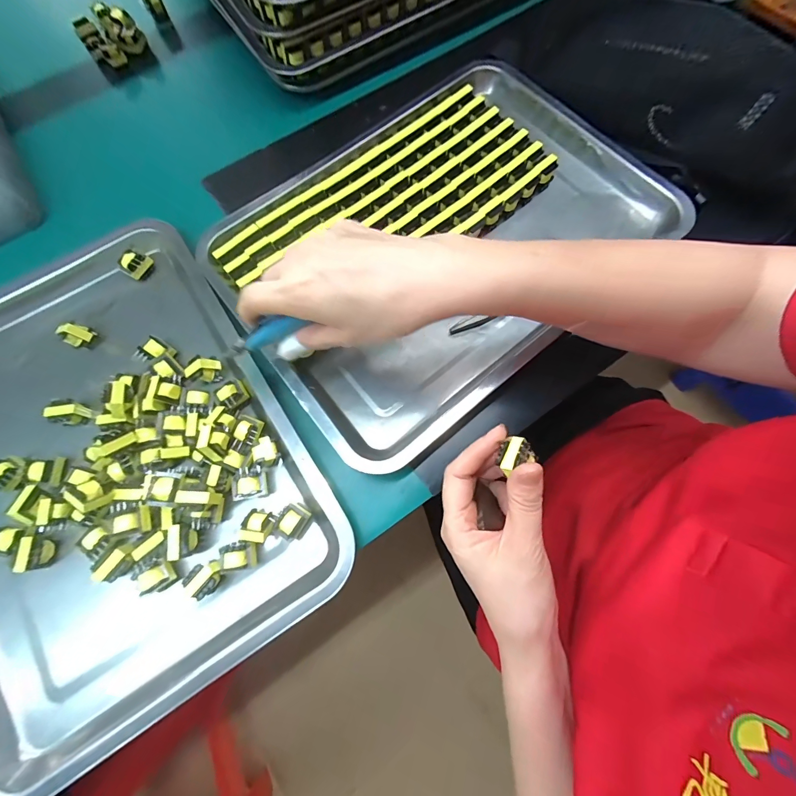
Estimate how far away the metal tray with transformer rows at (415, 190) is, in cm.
33.9
